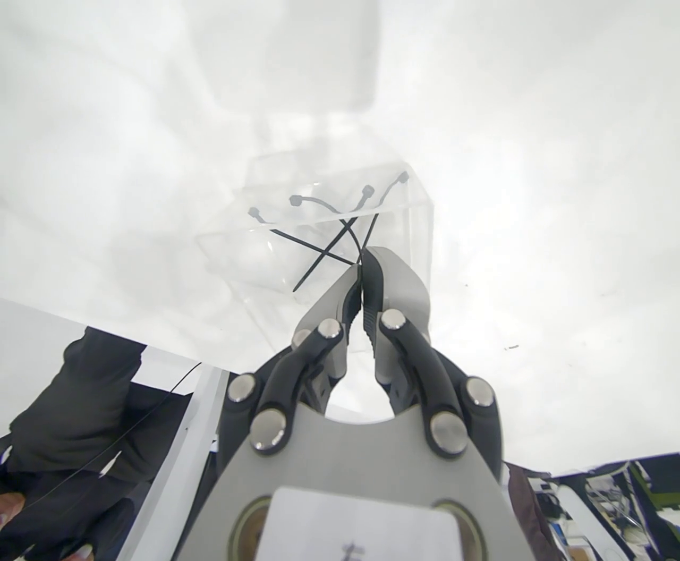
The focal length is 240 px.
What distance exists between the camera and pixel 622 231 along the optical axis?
140mm

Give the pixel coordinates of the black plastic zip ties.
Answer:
(366,192)

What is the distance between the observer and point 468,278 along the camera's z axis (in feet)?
0.53

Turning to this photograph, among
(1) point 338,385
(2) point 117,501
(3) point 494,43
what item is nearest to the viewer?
(3) point 494,43

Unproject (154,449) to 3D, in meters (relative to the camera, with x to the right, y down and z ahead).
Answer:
(-0.626, 0.569, 0.720)

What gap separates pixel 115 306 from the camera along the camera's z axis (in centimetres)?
17.6

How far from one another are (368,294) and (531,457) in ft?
1.84

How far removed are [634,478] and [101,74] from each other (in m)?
2.63

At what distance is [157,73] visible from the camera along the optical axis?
9.4cm

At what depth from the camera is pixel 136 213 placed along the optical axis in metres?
0.13

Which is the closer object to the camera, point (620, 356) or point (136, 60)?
point (136, 60)

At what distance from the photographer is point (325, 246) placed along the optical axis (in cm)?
14.5

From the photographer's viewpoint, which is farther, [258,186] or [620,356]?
[620,356]

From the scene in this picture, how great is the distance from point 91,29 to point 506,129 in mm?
169

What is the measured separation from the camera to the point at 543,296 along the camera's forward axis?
0.566ft

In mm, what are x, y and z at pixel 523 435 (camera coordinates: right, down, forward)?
(246, 262, 359)

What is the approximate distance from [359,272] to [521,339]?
0.18m

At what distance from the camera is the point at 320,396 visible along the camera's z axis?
80 millimetres
